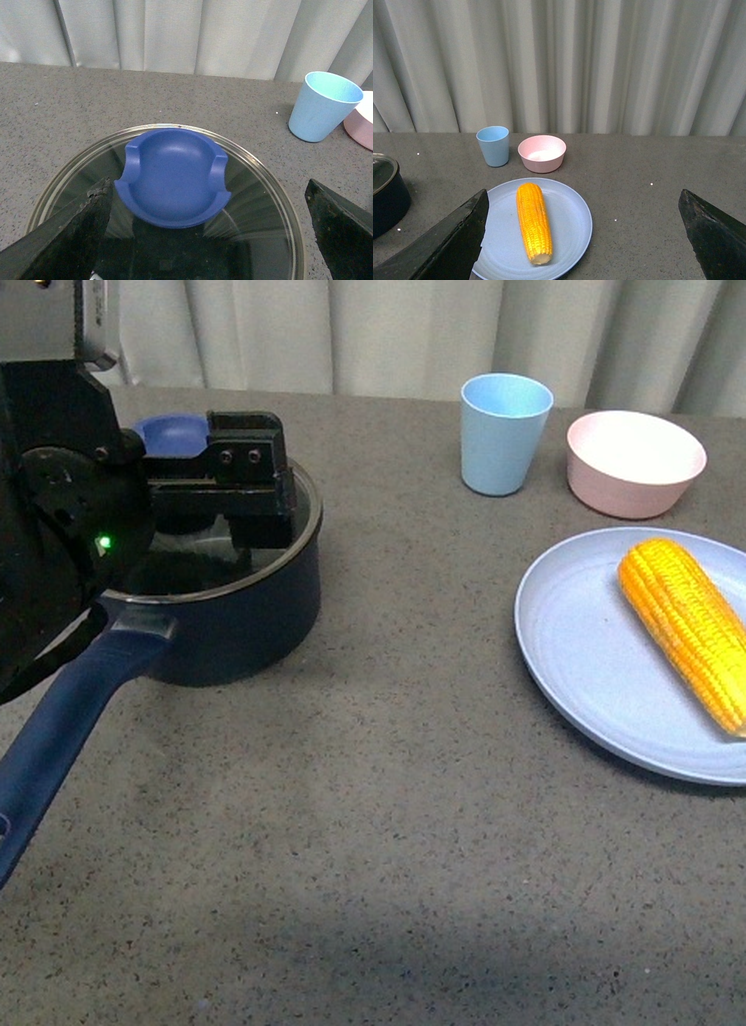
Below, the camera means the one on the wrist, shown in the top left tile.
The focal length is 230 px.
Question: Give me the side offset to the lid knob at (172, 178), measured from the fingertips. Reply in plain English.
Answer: The side-to-side move that centers the gripper on the lid knob at (172, 178) is 2 centimetres to the left.

